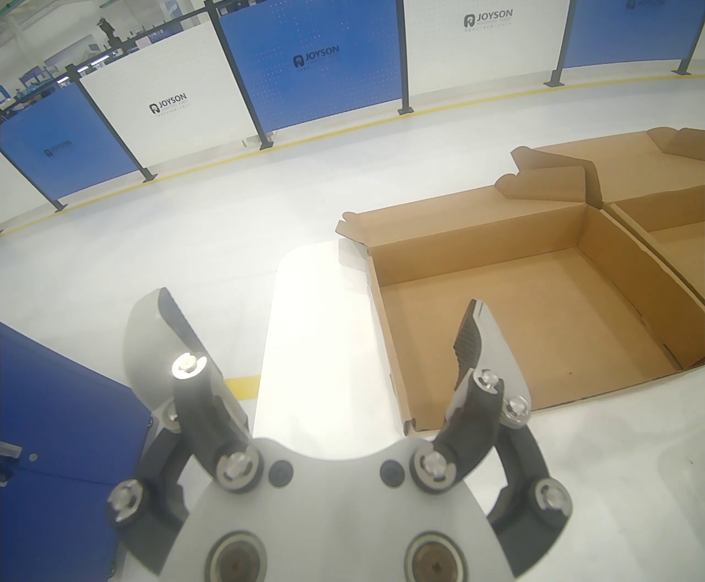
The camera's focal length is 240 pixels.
What's the camera depth reading for the spot at column 559, row 122?
[A] 3.23 m [B] 1.78 m [C] 5.84 m
-> B
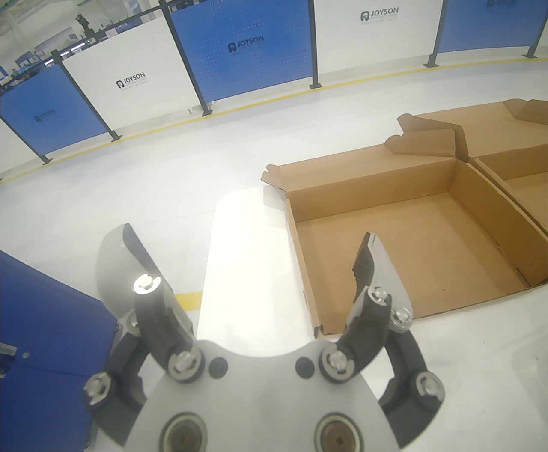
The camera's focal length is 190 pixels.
What's the camera depth reading for the spot at column 44, row 221?
[A] 1.79 m [B] 0.88 m
-> A
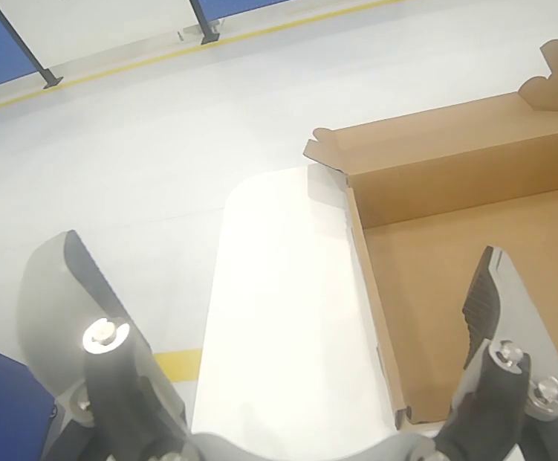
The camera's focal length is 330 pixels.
What's the camera depth reading for the spot at column 221, row 27?
[A] 4.21 m [B] 2.59 m
-> B
